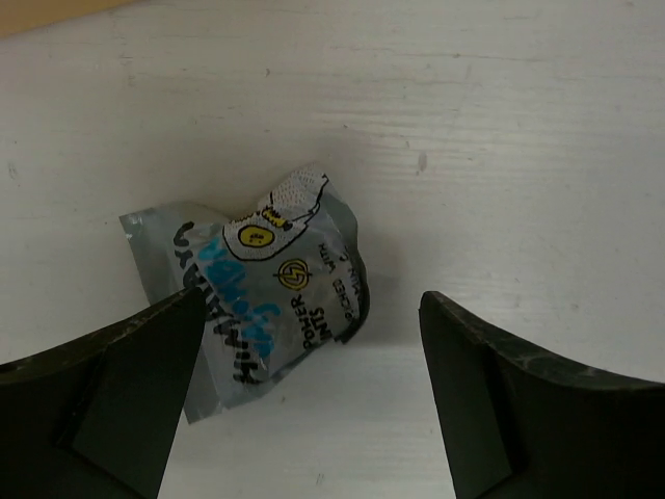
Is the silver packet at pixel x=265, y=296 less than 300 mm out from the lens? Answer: Yes.
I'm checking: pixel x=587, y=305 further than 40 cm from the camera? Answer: No.
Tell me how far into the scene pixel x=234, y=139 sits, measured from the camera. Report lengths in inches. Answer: About 6.4 in from the camera.
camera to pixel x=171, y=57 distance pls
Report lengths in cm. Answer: Depth: 15.7 cm.
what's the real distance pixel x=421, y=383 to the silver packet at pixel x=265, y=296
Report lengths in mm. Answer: I get 81 mm.
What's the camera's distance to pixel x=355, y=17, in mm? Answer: Close to 152 mm.
